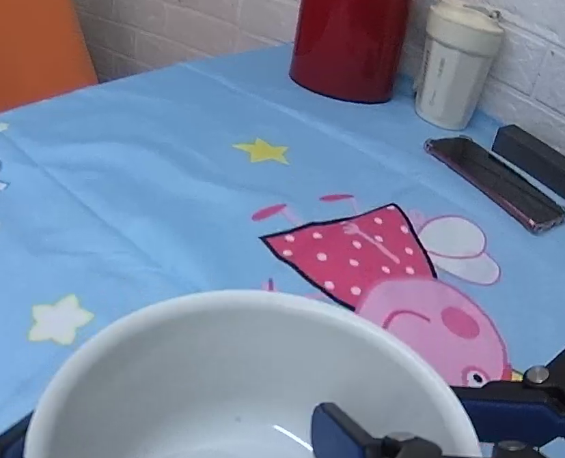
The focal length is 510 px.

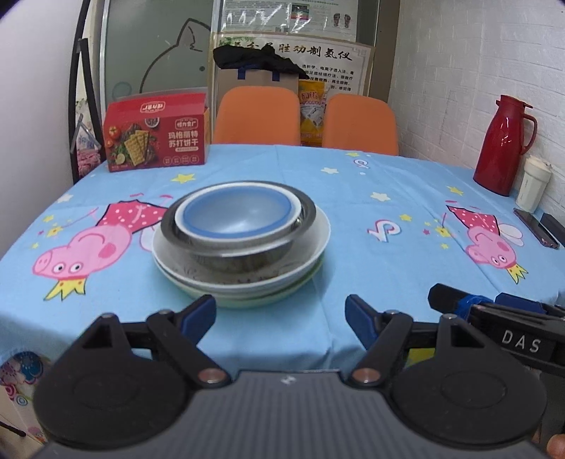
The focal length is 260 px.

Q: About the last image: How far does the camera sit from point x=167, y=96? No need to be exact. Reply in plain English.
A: From where the picture was taken, point x=167, y=96 is about 45 cm away.
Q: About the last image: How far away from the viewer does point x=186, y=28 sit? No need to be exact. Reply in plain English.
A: The distance between the camera and point x=186, y=28 comes out to 111 cm.
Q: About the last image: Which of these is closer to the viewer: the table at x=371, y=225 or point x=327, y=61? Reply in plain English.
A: Of point x=327, y=61 and the table at x=371, y=225, the one nearer the lens is the table at x=371, y=225.
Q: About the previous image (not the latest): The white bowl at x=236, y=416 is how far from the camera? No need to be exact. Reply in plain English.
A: The distance from the camera to the white bowl at x=236, y=416 is 14 cm.
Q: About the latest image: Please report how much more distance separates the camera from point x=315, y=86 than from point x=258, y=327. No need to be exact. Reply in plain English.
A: Taking point x=258, y=327 as the reference, point x=315, y=86 is farther away by 112 cm.
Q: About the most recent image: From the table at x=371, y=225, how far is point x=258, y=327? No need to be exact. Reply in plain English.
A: Measured in 3D, the distance from the table at x=371, y=225 to point x=258, y=327 is 23 cm.
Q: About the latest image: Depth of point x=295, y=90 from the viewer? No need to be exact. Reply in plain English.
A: Seen from the camera, point x=295, y=90 lies at a depth of 122 cm.
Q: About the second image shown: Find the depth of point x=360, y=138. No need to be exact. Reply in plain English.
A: Along the camera's viewing axis, point x=360, y=138 is 110 cm out.
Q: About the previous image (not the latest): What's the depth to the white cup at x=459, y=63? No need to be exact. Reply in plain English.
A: The distance between the camera and the white cup at x=459, y=63 comes out to 53 cm.
